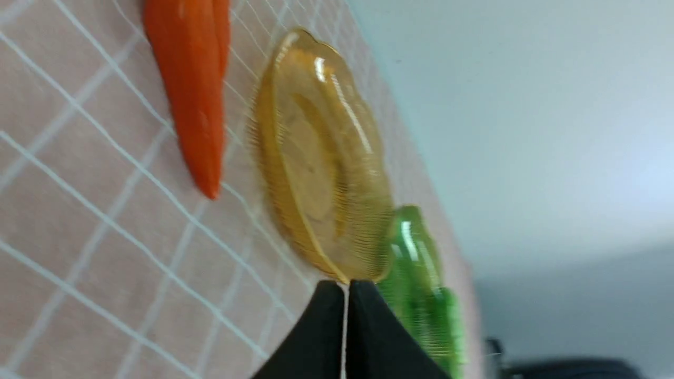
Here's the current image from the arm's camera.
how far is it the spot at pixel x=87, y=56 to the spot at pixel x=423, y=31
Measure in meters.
0.607
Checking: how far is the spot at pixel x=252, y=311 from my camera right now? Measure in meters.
0.359
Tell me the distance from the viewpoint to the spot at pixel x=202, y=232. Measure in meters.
0.313
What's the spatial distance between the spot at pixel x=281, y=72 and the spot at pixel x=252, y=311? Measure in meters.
0.213
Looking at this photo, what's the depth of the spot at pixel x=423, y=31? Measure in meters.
0.759
